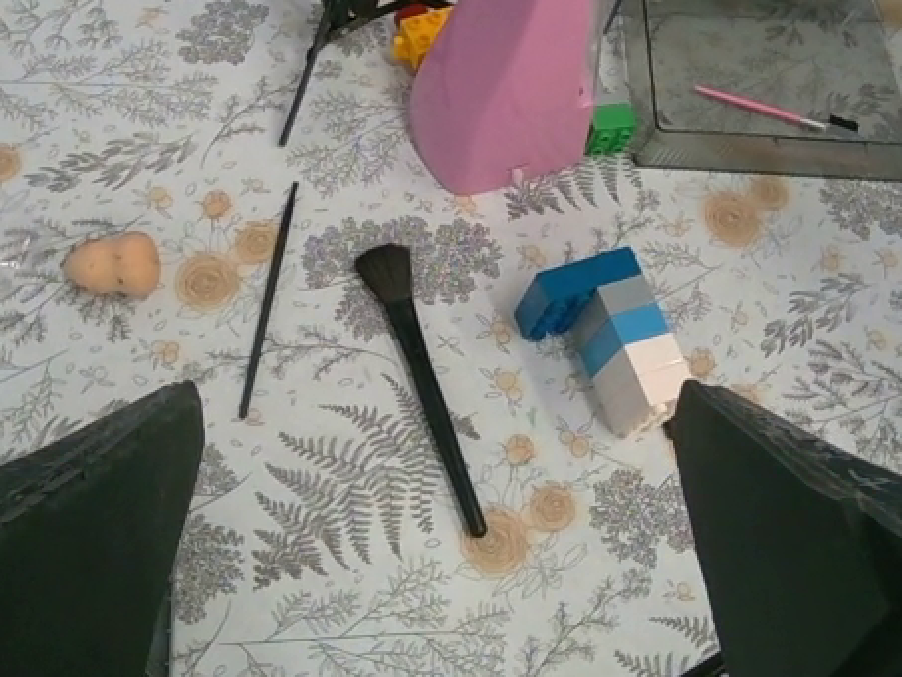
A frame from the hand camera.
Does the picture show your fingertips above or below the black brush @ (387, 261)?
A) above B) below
B
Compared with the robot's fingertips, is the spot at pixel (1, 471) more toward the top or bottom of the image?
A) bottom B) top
A
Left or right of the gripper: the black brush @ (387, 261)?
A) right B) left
B
